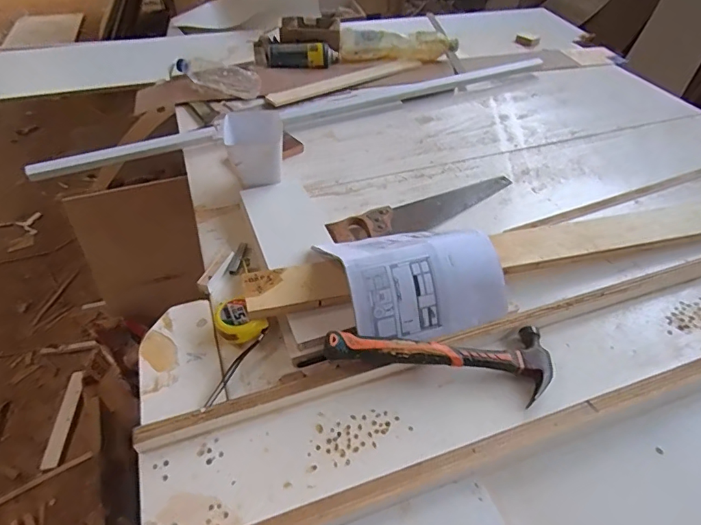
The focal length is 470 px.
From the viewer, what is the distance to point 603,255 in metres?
0.725

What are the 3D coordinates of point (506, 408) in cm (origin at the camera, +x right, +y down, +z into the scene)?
(18.4, 17.1, 54.8)

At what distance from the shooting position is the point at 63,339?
1.697 m

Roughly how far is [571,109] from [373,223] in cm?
65.5

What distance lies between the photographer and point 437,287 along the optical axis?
609mm

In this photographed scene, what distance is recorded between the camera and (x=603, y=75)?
4.074ft

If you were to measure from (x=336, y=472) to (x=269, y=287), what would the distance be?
0.255 meters

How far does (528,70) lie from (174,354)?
3.799 ft

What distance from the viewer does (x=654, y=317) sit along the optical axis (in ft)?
2.124

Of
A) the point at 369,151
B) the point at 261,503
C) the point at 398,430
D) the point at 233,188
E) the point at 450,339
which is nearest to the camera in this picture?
the point at 261,503

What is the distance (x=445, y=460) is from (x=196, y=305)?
40.6cm

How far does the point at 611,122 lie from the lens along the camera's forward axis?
1.067 meters

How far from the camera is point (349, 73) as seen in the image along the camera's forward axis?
1.224 meters

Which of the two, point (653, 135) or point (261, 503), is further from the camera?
point (653, 135)

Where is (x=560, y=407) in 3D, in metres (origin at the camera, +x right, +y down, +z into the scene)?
(0.242, 0.167, 0.538)

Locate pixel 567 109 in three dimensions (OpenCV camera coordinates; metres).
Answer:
(0.518, -0.366, 1.112)

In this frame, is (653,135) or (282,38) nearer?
(653,135)

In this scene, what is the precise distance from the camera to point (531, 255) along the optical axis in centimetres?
69.4

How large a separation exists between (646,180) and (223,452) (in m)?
0.907

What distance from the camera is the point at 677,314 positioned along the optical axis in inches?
25.64

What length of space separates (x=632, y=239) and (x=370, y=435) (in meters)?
0.526

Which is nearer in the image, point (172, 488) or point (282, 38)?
point (172, 488)

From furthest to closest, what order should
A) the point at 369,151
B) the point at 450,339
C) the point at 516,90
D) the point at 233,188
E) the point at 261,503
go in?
the point at 516,90 → the point at 369,151 → the point at 233,188 → the point at 450,339 → the point at 261,503
